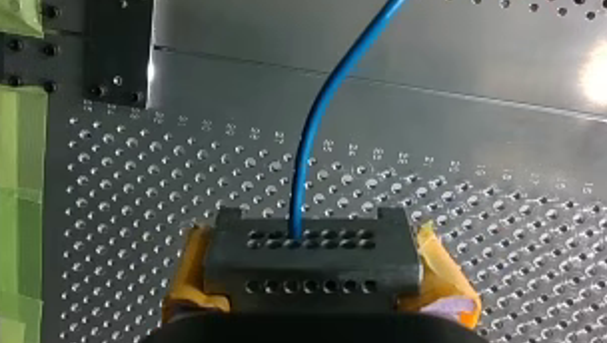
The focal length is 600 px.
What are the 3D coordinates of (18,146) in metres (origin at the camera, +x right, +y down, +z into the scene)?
(-0.240, -0.021, 0.508)

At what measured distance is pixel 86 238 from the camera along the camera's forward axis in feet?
1.71

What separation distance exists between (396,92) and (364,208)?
9.8 cm

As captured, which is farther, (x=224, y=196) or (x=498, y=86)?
(x=224, y=196)

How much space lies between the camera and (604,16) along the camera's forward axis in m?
0.43

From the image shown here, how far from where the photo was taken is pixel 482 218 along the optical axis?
47.7 centimetres

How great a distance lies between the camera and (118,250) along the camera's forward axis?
52.2 centimetres

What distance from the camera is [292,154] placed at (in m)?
0.48

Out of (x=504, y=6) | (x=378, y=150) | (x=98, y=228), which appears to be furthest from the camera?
(x=98, y=228)

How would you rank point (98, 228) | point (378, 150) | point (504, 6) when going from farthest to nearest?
point (98, 228), point (378, 150), point (504, 6)

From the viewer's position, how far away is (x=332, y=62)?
46.0 centimetres

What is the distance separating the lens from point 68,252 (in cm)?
52.8

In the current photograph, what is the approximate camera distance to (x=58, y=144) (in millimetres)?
503

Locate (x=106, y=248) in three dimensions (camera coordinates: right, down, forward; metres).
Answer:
(-0.171, 0.067, 0.523)

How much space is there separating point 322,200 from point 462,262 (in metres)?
0.12

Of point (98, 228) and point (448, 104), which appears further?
point (98, 228)

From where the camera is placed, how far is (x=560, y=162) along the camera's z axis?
458mm

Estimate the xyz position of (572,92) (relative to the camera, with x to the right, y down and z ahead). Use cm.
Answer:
(19.7, -5.8, 44.4)

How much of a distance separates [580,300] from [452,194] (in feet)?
0.44

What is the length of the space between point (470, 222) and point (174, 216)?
0.800ft

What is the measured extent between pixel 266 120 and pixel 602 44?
0.25 meters

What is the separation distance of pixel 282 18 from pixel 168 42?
0.09 meters

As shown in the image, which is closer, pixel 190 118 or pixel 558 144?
pixel 558 144
